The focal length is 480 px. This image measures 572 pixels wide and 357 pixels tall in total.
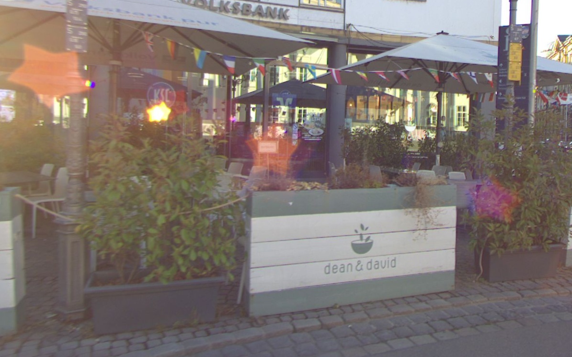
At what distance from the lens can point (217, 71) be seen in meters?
9.53

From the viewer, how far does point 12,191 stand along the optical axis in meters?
3.58

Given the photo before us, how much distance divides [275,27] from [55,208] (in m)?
3.28

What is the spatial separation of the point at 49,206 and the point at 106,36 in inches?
149

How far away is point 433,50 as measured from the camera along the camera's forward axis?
22.4ft

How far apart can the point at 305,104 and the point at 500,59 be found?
14475 mm

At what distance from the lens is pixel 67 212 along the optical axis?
3.85 meters

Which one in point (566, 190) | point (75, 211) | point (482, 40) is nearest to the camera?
point (75, 211)

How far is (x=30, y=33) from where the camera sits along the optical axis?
7925 millimetres

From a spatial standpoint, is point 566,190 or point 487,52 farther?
point 487,52

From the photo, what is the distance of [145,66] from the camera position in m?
9.13

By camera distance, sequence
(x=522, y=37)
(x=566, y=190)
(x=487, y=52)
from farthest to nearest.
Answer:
(x=487, y=52), (x=522, y=37), (x=566, y=190)

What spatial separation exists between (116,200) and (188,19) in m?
2.63

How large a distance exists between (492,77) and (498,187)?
2.71m

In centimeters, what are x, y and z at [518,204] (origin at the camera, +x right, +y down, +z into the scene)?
(235, 26, 461)

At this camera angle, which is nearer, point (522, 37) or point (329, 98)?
point (522, 37)

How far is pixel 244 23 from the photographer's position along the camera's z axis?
5719 mm

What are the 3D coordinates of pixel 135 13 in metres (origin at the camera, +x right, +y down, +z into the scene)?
(-1.57, -1.68, 5.11)

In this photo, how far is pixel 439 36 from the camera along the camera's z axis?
8015 millimetres

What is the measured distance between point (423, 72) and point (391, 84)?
85cm

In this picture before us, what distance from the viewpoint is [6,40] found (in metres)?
8.07

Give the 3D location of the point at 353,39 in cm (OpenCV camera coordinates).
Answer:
(187, -367, 1267)

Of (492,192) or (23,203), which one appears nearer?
(23,203)
